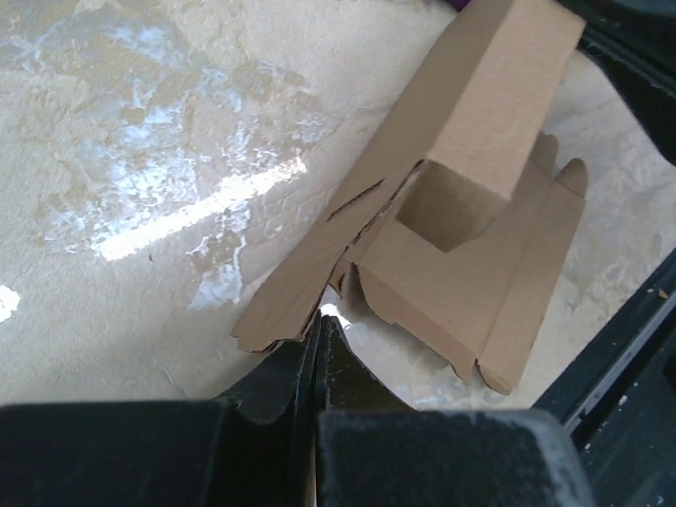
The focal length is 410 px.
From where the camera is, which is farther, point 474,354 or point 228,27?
point 474,354

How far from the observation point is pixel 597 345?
0.257 m

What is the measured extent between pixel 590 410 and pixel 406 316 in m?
0.148

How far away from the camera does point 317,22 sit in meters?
0.195

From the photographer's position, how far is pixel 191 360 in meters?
0.154

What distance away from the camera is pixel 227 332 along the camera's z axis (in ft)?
0.527

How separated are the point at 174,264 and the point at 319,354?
8.0cm

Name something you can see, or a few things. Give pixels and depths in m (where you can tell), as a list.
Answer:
- paper box (465, 243)
- table (158, 127): 0.159 m

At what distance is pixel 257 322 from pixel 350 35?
0.147m

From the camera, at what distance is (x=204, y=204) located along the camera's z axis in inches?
6.41

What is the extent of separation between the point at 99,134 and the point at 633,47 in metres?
0.183

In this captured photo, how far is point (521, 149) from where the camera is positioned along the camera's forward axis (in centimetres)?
10.5

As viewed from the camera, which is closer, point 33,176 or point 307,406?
point 307,406

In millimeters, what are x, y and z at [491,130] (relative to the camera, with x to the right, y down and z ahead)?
(38, -33, 106)

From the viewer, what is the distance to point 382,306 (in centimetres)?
18.9

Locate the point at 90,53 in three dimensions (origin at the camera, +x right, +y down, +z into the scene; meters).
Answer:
(-0.095, -0.076, 0.152)

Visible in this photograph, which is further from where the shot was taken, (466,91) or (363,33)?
(363,33)

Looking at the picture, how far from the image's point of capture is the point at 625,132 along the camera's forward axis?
0.295 meters
